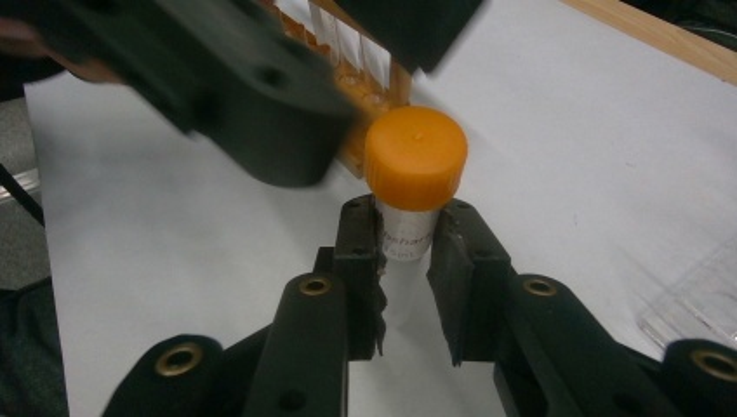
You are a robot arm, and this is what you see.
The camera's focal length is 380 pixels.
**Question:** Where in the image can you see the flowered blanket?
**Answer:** Not found

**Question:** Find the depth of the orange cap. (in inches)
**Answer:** 2.4

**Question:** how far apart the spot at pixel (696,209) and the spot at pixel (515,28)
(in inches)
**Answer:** 9.1

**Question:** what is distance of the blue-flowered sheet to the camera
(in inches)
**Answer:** Blue-flowered sheet not found

